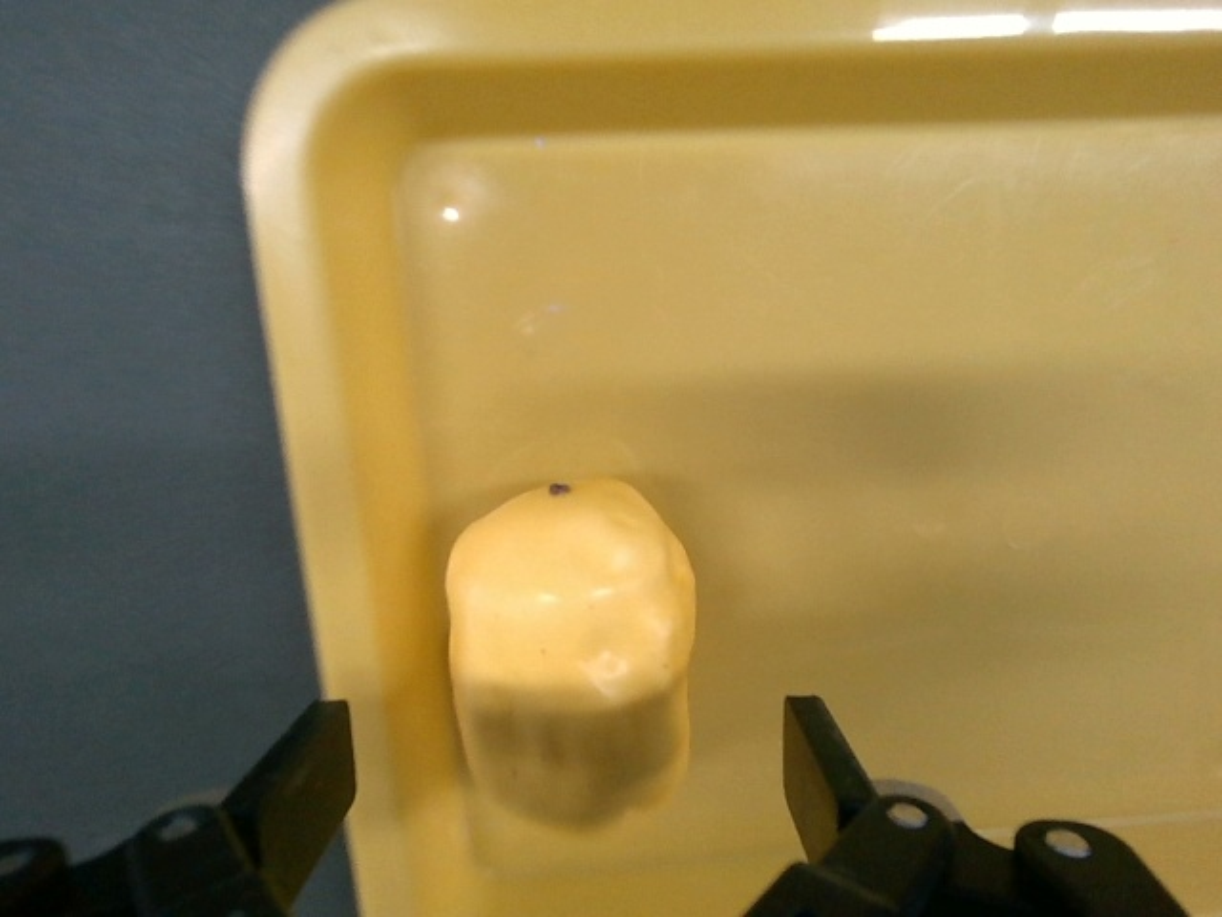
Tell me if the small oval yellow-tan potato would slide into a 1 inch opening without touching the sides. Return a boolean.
False
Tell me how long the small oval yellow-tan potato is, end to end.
Around 3.2 inches, longest side.
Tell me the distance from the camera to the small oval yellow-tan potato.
6.3 inches.
